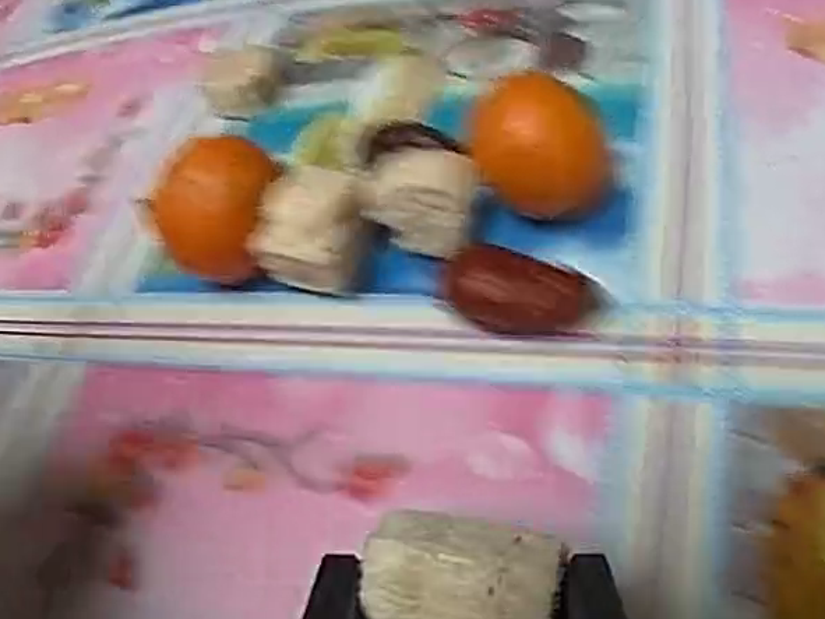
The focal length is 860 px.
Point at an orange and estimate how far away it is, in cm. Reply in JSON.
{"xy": [532, 137], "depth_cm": 16.9}
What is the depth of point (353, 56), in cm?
24.9
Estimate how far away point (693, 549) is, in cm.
13.7
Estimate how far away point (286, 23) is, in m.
0.271
